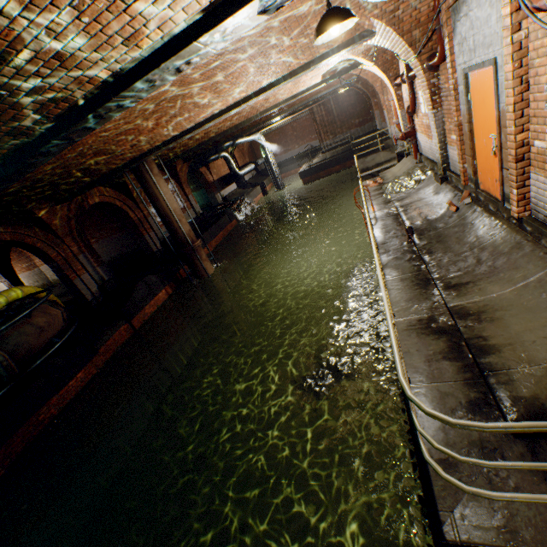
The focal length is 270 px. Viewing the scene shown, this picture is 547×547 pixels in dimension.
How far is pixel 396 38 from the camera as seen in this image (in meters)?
6.03

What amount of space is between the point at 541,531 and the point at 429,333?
216 cm

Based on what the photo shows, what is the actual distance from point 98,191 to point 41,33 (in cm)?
1335

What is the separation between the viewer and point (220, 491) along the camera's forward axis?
8.41 m

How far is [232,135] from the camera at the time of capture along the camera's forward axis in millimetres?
17156

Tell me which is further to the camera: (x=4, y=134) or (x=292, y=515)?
(x=292, y=515)

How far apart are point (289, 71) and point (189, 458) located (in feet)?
40.8

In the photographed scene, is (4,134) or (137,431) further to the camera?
(137,431)

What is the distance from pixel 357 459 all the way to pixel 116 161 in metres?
11.4

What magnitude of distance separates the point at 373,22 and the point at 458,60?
198 centimetres

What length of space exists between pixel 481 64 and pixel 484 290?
3.42 m

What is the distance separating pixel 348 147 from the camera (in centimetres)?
2453

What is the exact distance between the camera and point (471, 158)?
17.8ft

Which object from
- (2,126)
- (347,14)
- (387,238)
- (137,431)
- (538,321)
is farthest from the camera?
(137,431)

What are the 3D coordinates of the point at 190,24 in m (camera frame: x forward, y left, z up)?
(2.80, 0.85, 2.55)

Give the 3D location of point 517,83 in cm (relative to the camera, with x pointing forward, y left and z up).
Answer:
(344, -307, 239)

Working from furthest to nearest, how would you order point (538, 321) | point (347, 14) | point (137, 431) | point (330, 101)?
point (330, 101) → point (137, 431) → point (538, 321) → point (347, 14)

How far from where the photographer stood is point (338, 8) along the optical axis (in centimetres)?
264

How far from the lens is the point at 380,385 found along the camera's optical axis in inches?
349

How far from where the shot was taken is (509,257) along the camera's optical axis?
4.08 meters

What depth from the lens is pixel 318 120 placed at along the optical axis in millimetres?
24594

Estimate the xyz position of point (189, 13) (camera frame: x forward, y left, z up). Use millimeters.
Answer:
(2662, 819, 2533)

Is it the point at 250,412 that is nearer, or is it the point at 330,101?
the point at 250,412
